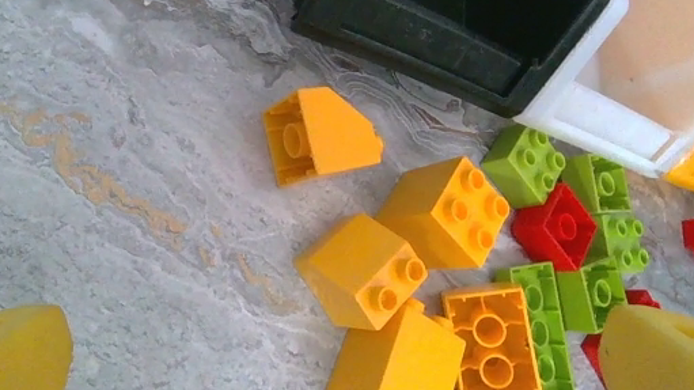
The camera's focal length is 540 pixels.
1. Centring the white bin near (660, 12) horizontally in the frame: does it need to travel right or left?
Left.
2. Hey, if I nudge the gripper 10 centimetres forward, are the fingertips going to end up past the white bin near (660, 12)?
Nope.
